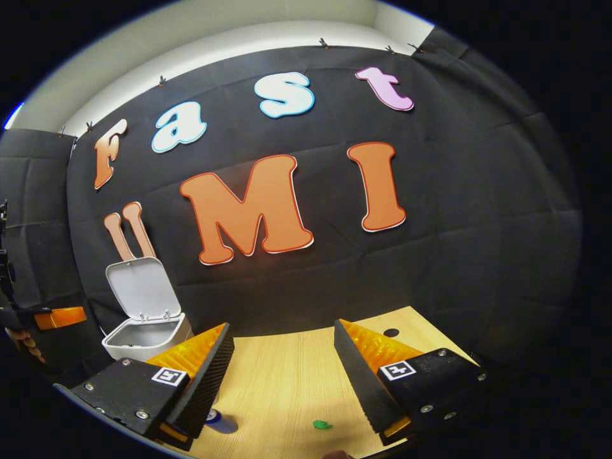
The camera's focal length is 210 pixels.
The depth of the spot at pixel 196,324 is 0.62 metres.
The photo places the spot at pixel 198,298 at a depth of 0.60 metres.
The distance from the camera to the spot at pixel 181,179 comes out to 0.53 metres.
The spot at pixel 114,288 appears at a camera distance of 0.45 metres.
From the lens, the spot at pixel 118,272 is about 0.44 metres away.
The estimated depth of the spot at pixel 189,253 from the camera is 0.58 metres.
